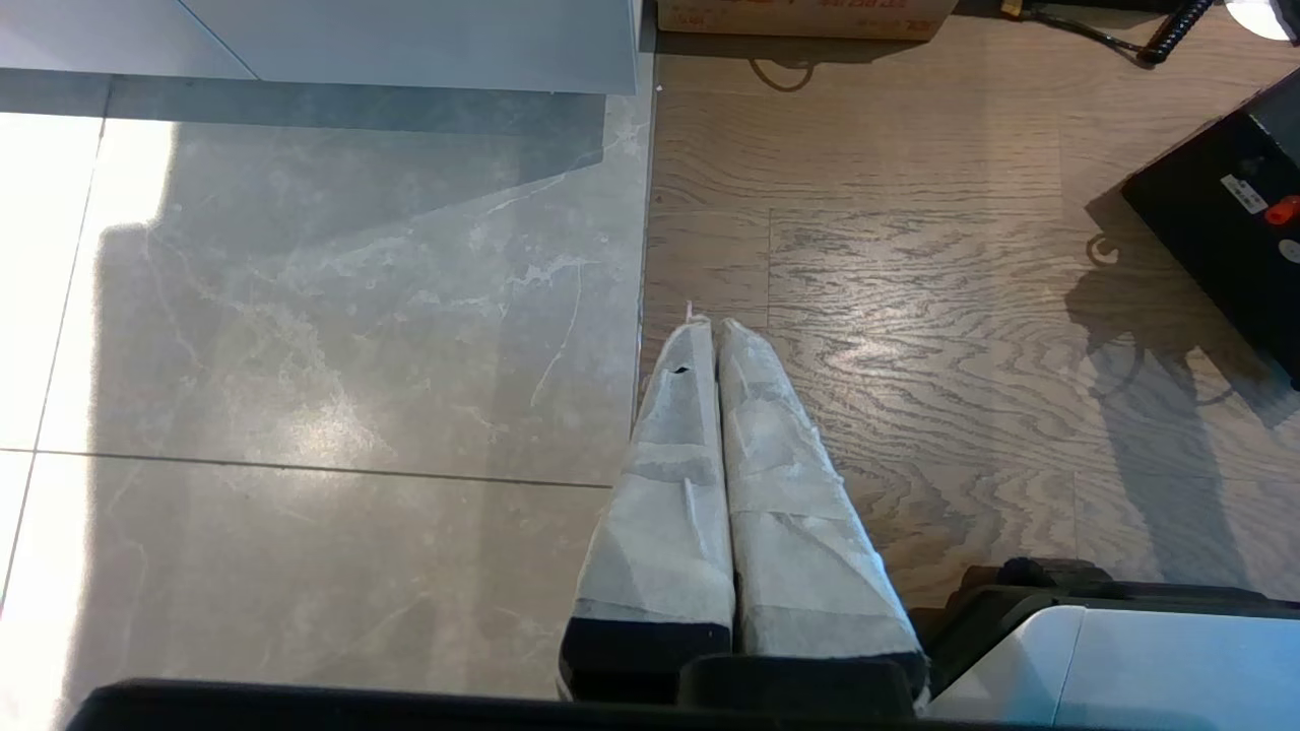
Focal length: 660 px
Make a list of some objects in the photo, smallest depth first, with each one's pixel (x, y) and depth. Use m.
white cabinet: [587, 46]; 0.534 m
black box: [1225, 202]; 0.577 m

